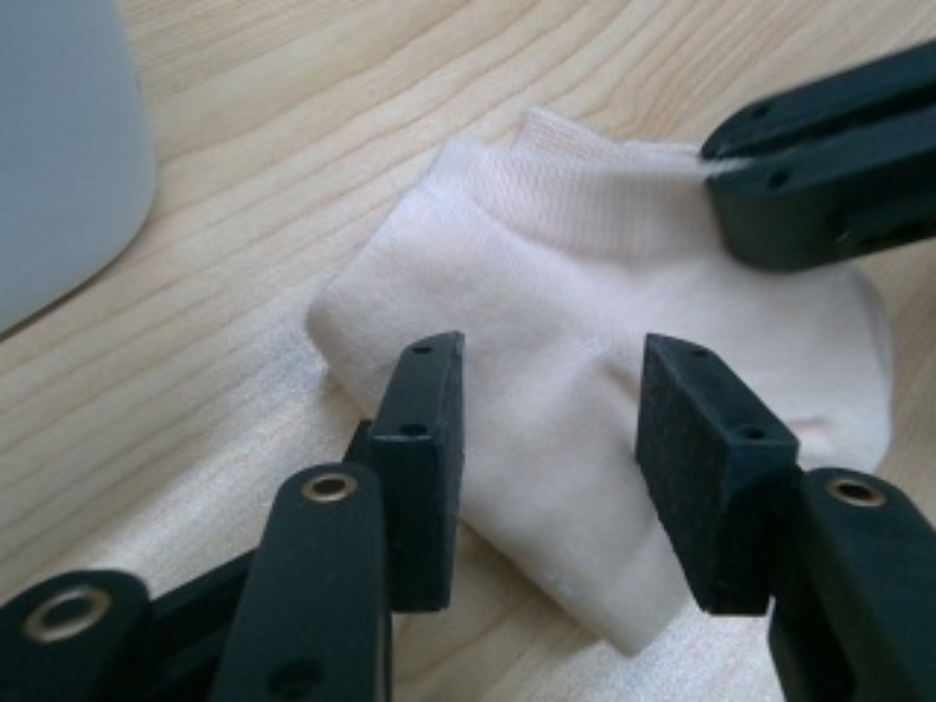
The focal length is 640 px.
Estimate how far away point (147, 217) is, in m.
0.135
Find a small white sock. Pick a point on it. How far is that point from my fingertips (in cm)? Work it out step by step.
Where the fingertips would meet: at (545, 393), depth ≈ 11.4 cm
Small white sock: at (560, 293), depth ≈ 10.4 cm
Ahead = object depth - fingertip depth = 10.4 - 11.4 = -1.0 cm
Right of the fingertips ≈ 0.2 cm
Down from the fingertips ≈ -1.7 cm
Total distance = √(ahead² + right² + down²) = √((-1.0)² + 0.2² + (-1.7)²) = 2.0 cm
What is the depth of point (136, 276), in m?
0.129
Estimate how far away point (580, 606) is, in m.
0.107
